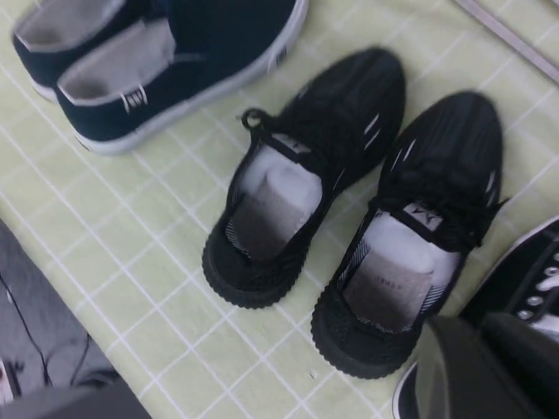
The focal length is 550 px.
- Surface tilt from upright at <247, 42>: 51°
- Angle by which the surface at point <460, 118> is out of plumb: 68°
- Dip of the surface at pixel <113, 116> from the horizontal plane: 81°
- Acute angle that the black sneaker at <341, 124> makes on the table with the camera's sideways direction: 55°
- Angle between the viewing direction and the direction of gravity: 19°
